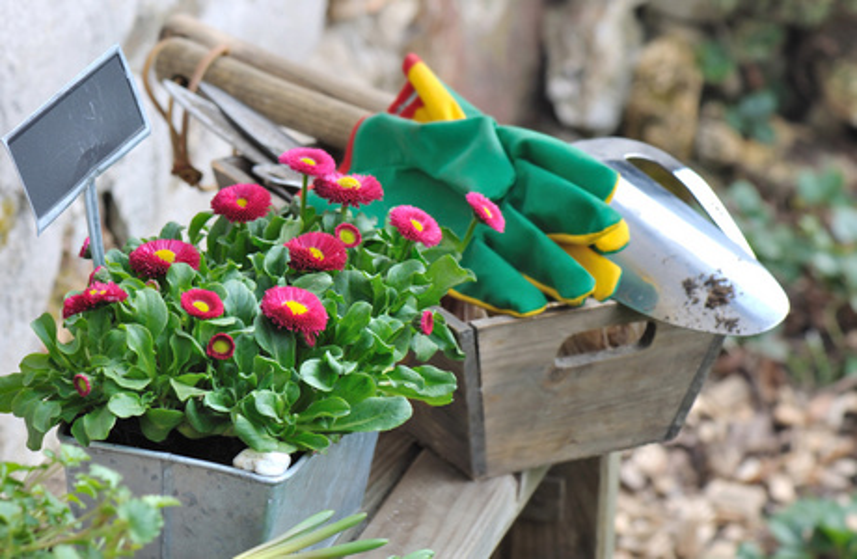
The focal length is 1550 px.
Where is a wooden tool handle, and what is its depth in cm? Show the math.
Position in the image: (278, 64)
Edges: (166, 21), (388, 105)
Span in pixels = √((388 - 166)² + (105 - 21)²) = 237 px
True span ≈ 14.9 cm
Depth = focal length · true span / span in pixels = 1550 · 14.9 / 237 = 97.4 cm
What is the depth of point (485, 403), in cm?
76.9
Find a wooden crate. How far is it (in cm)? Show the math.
Position in the image: (556, 384)
Edges: (217, 179), (690, 403)
Span in pixels = √((690 - 217)² + (403 - 179)²) = 523 px
True span ≈ 26.7 cm
Depth = focal length · true span / span in pixels = 1550 · 26.7 / 523 = 79.1 cm
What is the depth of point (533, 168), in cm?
77.8
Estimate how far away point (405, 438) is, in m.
0.823
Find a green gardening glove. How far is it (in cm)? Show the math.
Position in the image: (505, 177)
Edges: (367, 118), (613, 282)
Span in pixels = √((613 - 367)² + (282 - 118)²) = 296 px
True span ≈ 14.8 cm
Depth = focal length · true span / span in pixels = 1550 · 14.8 / 296 = 77.5 cm
